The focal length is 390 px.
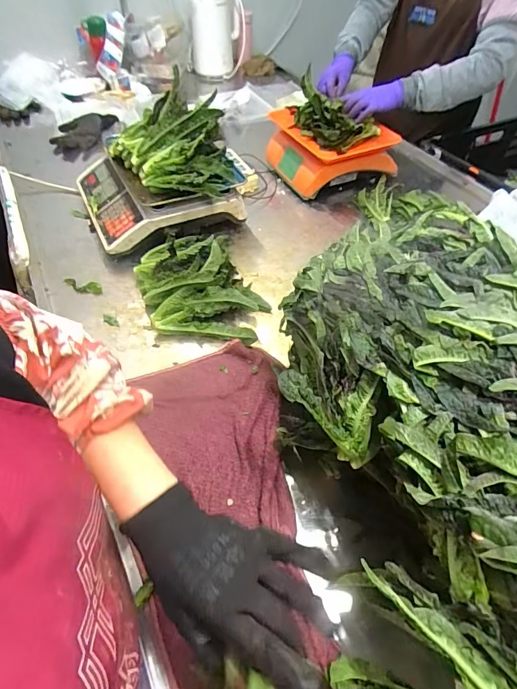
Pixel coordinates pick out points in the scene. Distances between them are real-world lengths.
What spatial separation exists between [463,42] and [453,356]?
1.065 m

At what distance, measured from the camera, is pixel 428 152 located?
1.117 metres

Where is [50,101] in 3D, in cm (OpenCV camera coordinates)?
(-65.6, -76.6, 123.9)

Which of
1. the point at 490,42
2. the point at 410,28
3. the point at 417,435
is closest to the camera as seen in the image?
the point at 417,435

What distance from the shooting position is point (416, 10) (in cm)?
95.3

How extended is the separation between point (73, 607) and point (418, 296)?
398 millimetres

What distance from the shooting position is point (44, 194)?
3.206 ft

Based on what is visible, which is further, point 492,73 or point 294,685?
point 492,73

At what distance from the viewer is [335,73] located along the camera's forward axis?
0.967 meters

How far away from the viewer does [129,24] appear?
123.1 centimetres

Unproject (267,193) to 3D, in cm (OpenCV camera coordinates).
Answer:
(2.2, -39.1, 101.4)

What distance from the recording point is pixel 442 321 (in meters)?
0.385

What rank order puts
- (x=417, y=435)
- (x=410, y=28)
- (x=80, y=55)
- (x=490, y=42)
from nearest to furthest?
(x=417, y=435) < (x=490, y=42) < (x=410, y=28) < (x=80, y=55)

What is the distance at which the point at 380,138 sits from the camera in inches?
36.96

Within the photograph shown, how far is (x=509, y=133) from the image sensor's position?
1.253 meters

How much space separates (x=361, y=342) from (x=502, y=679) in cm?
29.0

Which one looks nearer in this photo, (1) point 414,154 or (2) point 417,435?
(2) point 417,435

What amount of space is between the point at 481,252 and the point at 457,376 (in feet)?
0.483

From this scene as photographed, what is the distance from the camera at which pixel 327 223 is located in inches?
36.38

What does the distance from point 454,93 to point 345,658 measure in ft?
3.695

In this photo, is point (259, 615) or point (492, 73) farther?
point (492, 73)

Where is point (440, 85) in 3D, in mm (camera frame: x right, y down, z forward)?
(434, -618, 936)

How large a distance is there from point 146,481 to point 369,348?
0.250 meters
